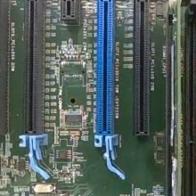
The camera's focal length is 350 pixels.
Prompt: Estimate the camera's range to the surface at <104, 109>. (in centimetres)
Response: 20.1 cm

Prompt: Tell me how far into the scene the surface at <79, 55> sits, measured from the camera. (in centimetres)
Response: 21.3 cm

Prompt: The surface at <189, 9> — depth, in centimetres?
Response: 19.1 cm

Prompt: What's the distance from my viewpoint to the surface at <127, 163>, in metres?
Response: 0.204 m

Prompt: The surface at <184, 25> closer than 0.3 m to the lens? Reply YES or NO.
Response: YES

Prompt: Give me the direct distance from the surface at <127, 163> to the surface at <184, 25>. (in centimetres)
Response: 8.8 cm

